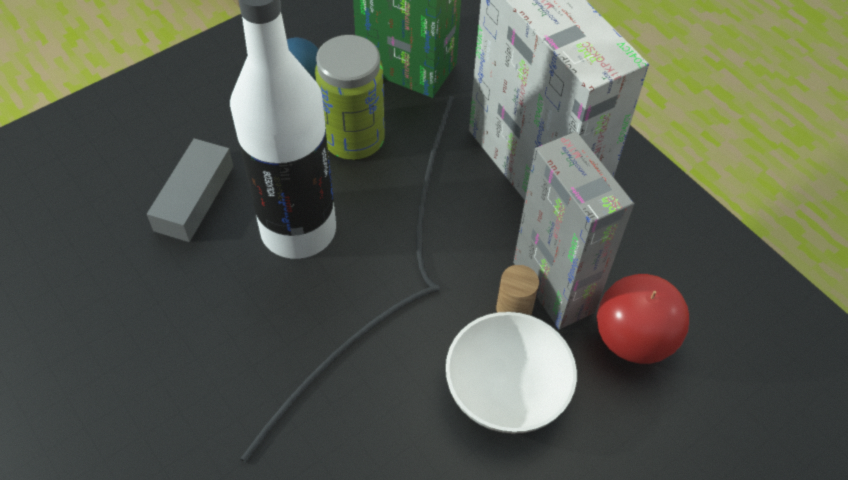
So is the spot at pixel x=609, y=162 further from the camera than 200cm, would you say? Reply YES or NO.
NO
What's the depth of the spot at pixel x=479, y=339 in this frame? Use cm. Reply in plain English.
Along the camera's viewing axis, the spot at pixel x=479, y=339 is 82.3cm out.
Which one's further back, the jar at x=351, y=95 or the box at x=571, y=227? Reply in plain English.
For the jar at x=351, y=95 versus the box at x=571, y=227, the deeper object is the jar.
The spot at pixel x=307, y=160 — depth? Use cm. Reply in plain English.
The scene depth at the spot at pixel x=307, y=160 is 77.2cm.
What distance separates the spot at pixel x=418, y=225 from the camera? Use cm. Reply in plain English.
The distance between the lens and the spot at pixel x=418, y=225 is 90.3cm.
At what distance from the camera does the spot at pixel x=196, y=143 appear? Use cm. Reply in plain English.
The spot at pixel x=196, y=143 is at a depth of 92.6cm.
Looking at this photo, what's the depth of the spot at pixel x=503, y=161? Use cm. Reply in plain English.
Looking through the camera, the spot at pixel x=503, y=161 is about 93.5cm away.
